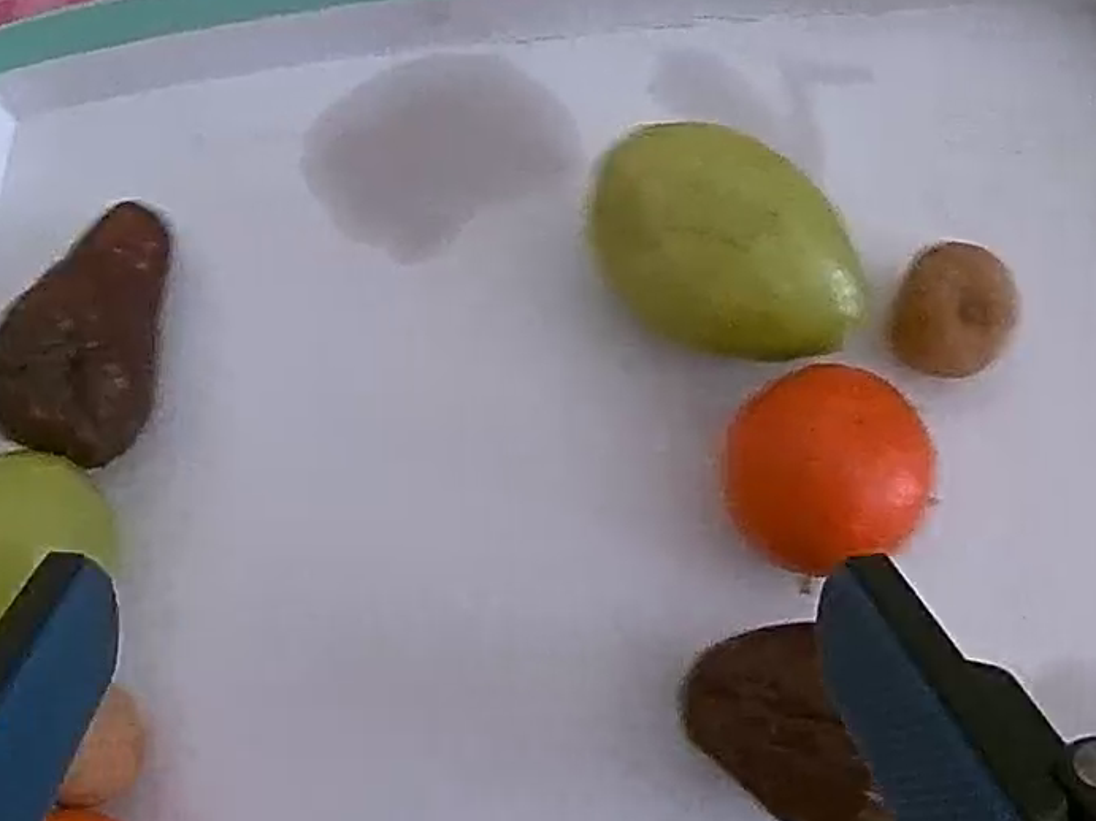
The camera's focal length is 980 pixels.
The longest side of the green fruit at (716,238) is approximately 5.1 cm.
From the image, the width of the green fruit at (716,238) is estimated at 3.7 cm.
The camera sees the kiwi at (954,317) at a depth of 15.7 cm.
